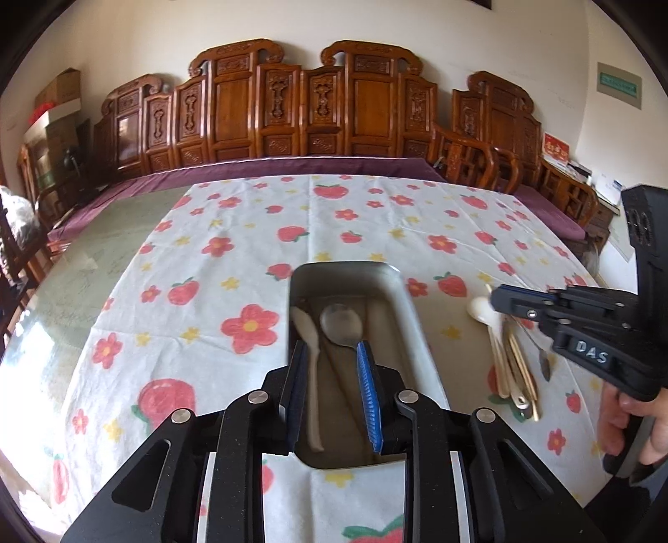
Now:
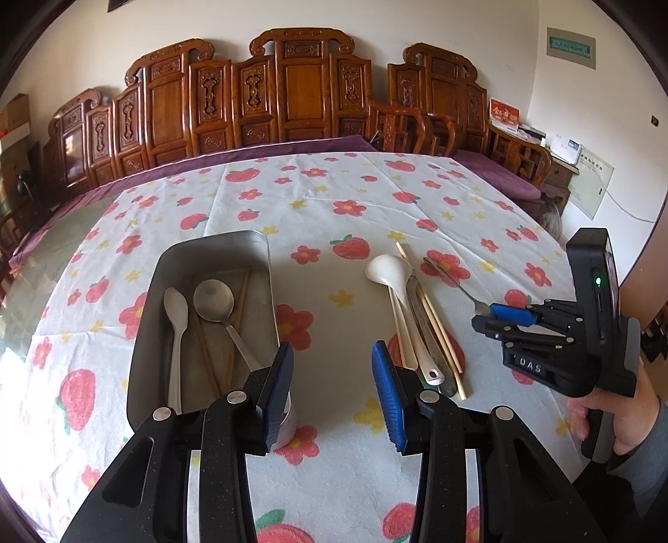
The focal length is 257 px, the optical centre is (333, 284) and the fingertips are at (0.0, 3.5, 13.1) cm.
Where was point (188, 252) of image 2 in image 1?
[315, 273]
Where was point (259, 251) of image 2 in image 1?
[385, 282]
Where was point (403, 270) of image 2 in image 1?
[497, 312]
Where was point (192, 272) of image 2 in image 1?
[309, 292]
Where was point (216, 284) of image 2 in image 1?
[345, 310]
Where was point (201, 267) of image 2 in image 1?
[320, 289]
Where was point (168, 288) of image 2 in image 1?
[292, 307]
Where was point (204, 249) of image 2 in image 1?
[331, 273]
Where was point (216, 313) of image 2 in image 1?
[349, 338]
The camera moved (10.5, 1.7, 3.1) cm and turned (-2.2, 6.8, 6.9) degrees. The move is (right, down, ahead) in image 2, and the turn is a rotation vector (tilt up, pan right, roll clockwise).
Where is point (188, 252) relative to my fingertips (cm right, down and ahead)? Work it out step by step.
Match in image 1: (315, 273)
Lens distortion: too large to triangulate
Depth ≈ 25.1 cm
Right of the camera ≈ -16.0 cm
Down from the camera ≈ -3.5 cm
From the fingertips = (right, down, depth) - fingertips = (-16.0, -3.5, 25.1) - (0.0, 3.5, 13.1) = (-16.0, -7.0, 12.0) cm
If I closed now, would that point be between the fingertips? no
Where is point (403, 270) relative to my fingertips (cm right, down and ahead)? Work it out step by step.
Match in image 1: (497, 312)
Lens distortion: too large to triangulate
Depth ≈ 26.7 cm
Right of the camera = (x - centre x) · depth / focal length = (403 - 333) · 26.7 / 257 = 7.3 cm
Down from the camera = (y - centre y) · depth / focal length = (270 - 284) · 26.7 / 257 = -1.5 cm
From the fingertips = (right, down, depth) - fingertips = (7.3, -1.5, 26.7) - (0.0, 3.5, 13.1) = (7.3, -5.0, 13.6) cm
If I closed now, would that point be between the fingertips? no
